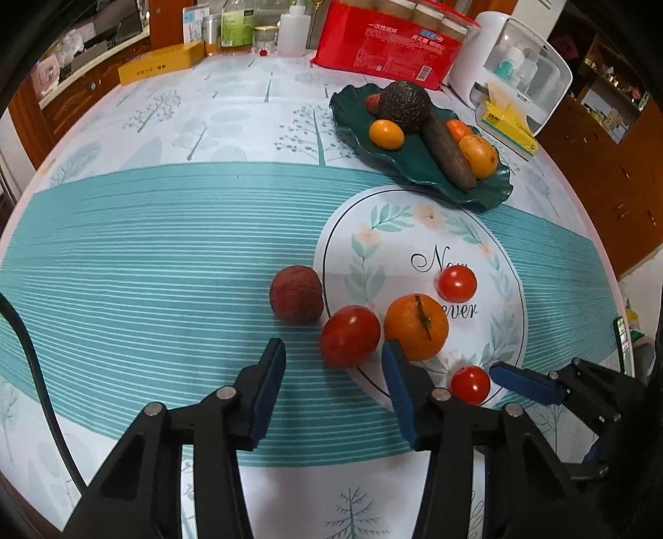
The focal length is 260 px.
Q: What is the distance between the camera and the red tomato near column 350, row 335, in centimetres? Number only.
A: 12.4
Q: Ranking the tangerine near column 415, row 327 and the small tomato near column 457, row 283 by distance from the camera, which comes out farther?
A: small tomato
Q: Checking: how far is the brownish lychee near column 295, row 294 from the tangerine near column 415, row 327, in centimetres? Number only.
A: 6.4
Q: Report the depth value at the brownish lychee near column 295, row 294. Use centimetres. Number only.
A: 12.8
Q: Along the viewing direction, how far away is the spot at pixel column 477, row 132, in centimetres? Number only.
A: 28.4
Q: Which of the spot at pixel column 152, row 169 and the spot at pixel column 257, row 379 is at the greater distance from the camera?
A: spot at pixel column 152, row 169
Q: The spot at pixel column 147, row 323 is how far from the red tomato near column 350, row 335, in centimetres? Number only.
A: 12.4
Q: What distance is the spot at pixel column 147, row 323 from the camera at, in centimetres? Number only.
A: 12.8
